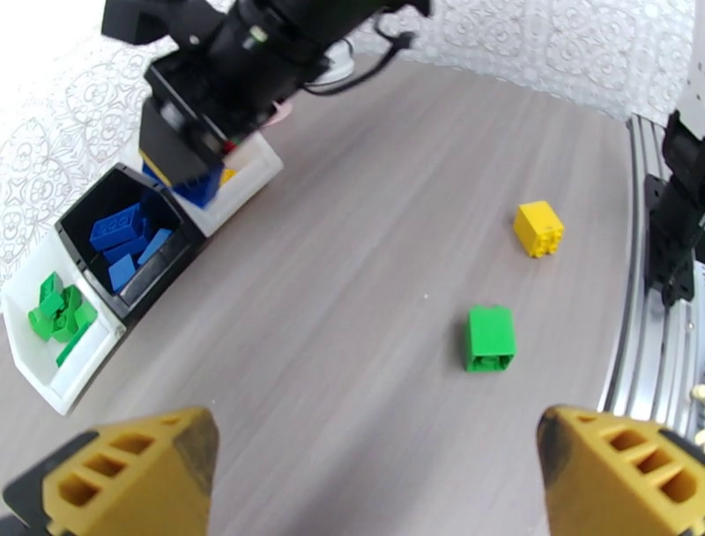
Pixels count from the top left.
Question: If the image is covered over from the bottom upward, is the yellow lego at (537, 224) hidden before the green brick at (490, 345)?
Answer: No.

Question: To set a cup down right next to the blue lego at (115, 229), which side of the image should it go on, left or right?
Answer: Left.

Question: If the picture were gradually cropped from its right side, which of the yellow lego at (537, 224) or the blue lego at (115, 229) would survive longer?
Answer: The blue lego.

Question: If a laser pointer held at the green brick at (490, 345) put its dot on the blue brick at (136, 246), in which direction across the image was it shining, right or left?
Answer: Left.

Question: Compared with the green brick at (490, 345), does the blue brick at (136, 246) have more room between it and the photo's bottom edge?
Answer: Yes.

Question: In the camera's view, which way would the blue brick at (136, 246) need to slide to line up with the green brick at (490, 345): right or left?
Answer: Right.

